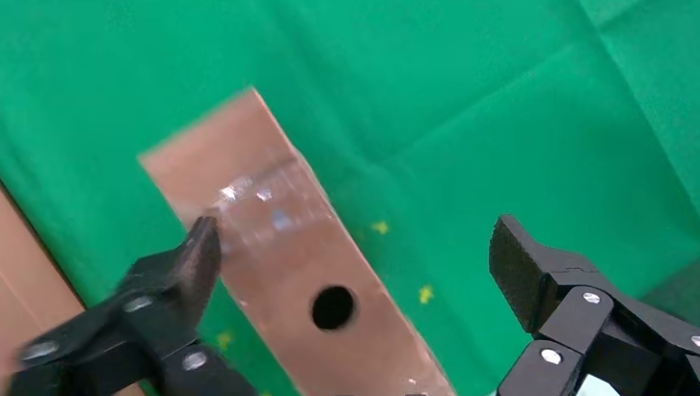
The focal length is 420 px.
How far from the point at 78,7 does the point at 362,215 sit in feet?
0.995

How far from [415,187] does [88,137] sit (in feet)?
0.964

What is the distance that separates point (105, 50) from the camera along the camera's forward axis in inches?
13.90

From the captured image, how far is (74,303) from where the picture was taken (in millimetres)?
347

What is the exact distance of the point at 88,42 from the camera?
350 mm

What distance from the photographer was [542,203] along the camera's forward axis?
41.2 centimetres

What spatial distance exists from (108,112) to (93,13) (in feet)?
0.278

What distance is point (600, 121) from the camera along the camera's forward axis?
412 mm

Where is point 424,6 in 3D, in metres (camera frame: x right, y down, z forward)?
(0.067, -0.172, 0.383)

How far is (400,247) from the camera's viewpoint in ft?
1.273

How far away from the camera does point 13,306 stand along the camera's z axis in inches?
11.08

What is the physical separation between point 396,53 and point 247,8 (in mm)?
139

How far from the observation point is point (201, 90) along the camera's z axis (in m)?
0.368

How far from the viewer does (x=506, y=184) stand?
407 mm

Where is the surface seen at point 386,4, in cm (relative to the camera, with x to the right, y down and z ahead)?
(3.2, -17.4, 38.1)

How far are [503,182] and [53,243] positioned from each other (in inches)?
16.22

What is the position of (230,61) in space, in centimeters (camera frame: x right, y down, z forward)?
(-10.6, -12.2, 37.0)

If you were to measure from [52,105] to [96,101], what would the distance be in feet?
0.121
